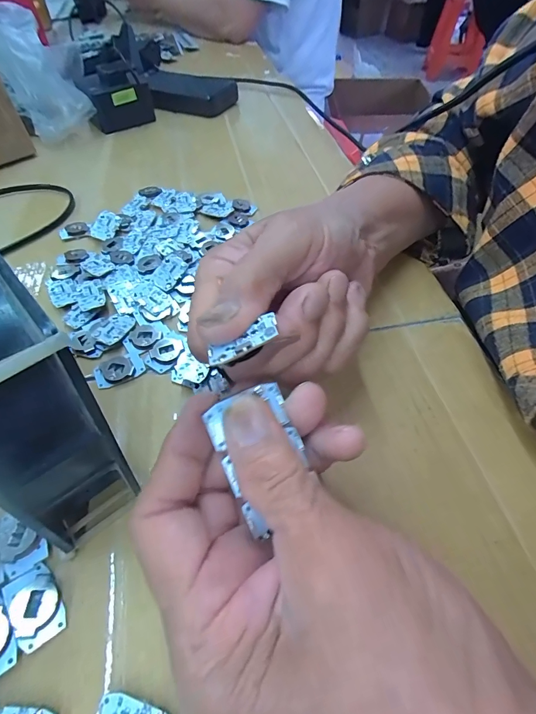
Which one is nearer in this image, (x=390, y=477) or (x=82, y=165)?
(x=390, y=477)

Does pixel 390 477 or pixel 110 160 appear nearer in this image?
pixel 390 477

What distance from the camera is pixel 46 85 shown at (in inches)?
14.90

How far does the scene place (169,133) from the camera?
1.496ft

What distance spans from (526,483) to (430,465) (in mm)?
47

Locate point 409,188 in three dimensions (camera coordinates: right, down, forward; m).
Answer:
(0.098, -0.117, 0.251)

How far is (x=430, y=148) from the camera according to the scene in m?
0.263

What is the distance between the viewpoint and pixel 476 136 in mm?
279

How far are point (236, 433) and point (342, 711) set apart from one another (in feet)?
0.244

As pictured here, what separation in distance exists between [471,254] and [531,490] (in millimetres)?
165

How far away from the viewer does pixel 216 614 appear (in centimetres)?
10.1

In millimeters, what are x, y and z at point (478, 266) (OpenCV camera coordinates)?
(152, -66, 266)

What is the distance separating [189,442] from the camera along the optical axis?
0.134 m

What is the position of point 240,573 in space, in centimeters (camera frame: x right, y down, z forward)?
(-0.8, 6.4, 11.1)

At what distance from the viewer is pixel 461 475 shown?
7.70 inches

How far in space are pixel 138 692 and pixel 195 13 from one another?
930 mm

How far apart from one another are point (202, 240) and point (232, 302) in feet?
0.562

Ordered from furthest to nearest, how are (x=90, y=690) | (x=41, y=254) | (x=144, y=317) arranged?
(x=41, y=254) > (x=144, y=317) > (x=90, y=690)

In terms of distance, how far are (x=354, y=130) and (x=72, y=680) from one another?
1487 millimetres

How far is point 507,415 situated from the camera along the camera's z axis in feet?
0.701

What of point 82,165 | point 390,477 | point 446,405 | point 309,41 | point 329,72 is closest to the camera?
point 390,477

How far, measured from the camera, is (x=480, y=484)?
19.3cm

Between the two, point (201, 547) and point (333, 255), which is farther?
point (333, 255)
